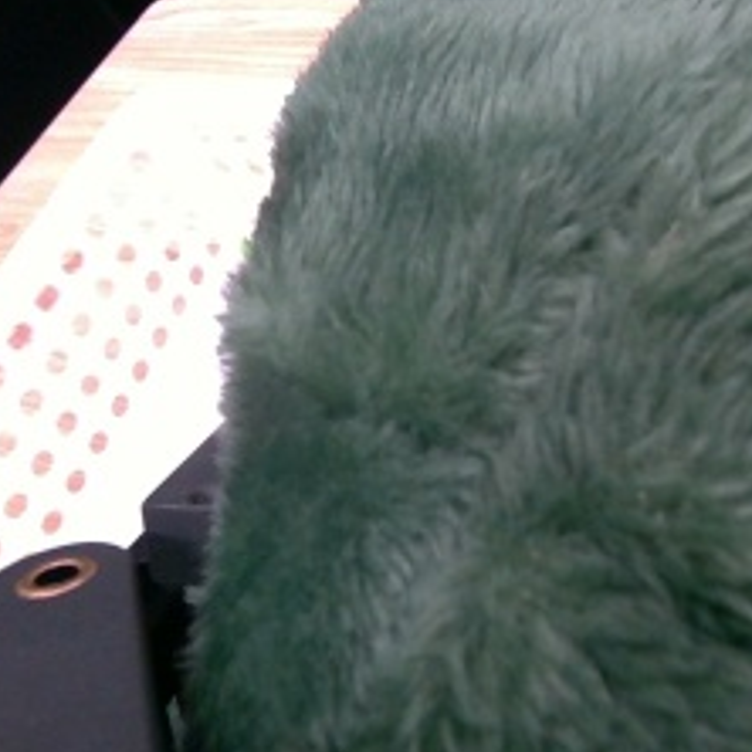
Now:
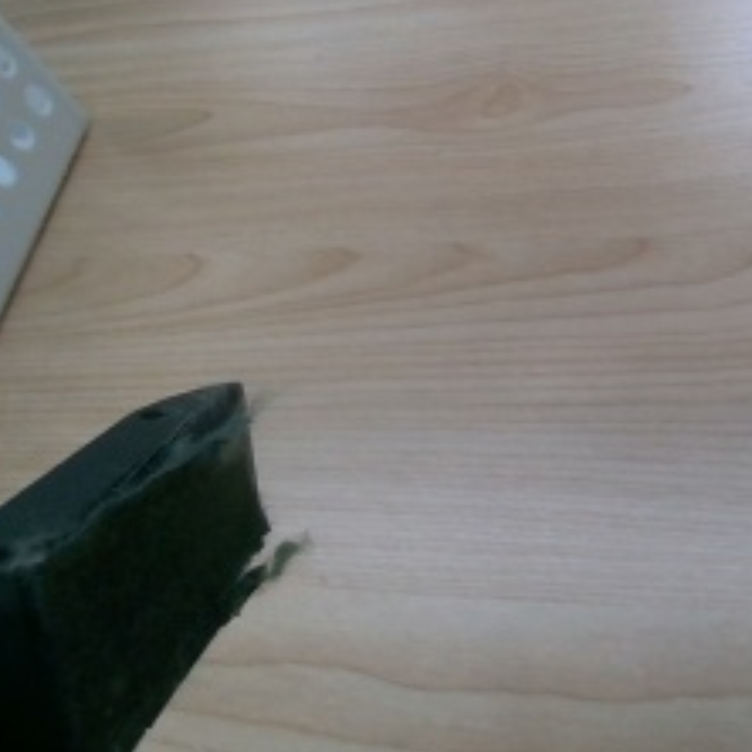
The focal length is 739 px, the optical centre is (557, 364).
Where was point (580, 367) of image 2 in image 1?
out of view
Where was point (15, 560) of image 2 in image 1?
on the gripper
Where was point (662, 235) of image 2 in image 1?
out of view
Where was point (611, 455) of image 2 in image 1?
out of view
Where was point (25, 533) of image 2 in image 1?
on the gripper
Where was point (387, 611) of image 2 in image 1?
out of view
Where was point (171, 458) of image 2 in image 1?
on the gripper
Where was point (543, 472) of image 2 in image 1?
out of view
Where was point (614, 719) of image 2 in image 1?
out of view
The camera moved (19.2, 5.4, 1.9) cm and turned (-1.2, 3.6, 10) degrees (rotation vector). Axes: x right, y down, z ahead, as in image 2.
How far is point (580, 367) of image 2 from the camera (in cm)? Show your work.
In image 1: out of view, so can't triangulate
Depth by eye ≈ 18.4 cm
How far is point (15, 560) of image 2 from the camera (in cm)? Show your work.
In image 1: it moves with the camera, so can't triangulate
Depth by eye ≈ 5.3 cm
